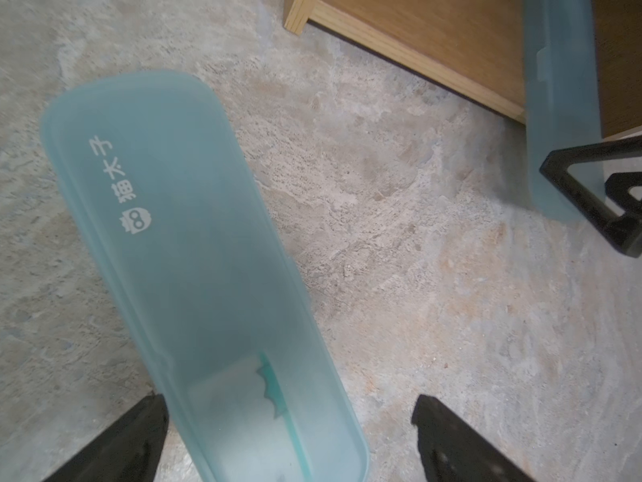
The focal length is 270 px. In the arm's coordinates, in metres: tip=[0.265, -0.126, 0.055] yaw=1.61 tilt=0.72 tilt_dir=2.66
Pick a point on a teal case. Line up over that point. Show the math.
Teal case: pixel (159, 188)
Where the gripper would land: (264, 376)
Offset right in the image: about -0.049 m
Offset up in the image: about 0.079 m
Image right, in the arm's axes = (cos(yaw), sin(yaw)) = (cos(1.61), sin(1.61)) = (-0.039, 0.999)
Image up, in the arm's axes = (-sin(yaw), cos(yaw)) = (-0.999, -0.039)
Move = offset right * image right + offset up * image up = -0.049 * (-0.039, 0.999) + 0.079 * (-0.999, -0.039) = (-0.077, -0.052) m
Target = tip + move = (0.265, -0.126) + (-0.077, -0.052) = (0.188, -0.178) m
Distance to move = sqrt((-0.077)^2 + (-0.052)^2) = 0.093 m
Lined up before the move (within 0.02 m)? 0.093 >= 0.02, so no
